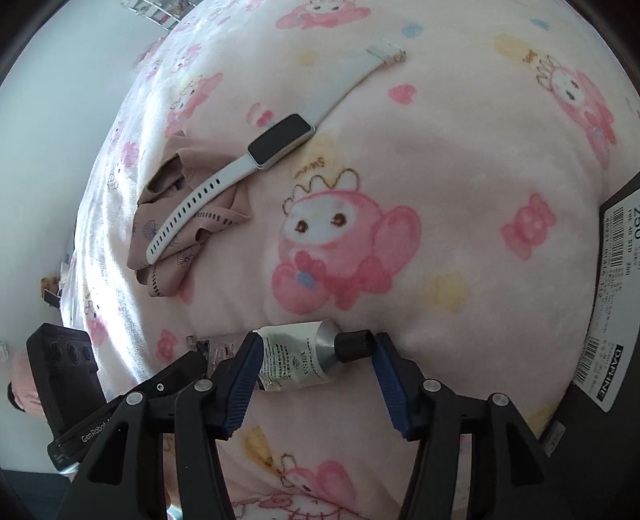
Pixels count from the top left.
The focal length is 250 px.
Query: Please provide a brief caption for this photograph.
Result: Robot gripper among small personal items
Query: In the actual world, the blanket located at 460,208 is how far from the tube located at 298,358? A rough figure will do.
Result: 10 cm
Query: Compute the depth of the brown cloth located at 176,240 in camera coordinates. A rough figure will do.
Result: 15 cm
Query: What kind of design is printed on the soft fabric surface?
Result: Pink cartoon characters
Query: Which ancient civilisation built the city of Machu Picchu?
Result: The Inca
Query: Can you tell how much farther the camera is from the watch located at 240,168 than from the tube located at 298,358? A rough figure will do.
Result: 3 cm
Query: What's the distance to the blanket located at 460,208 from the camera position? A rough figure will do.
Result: 9 cm
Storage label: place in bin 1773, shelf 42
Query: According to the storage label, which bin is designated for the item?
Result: Bin 1773
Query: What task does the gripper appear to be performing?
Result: Grasping a small tube
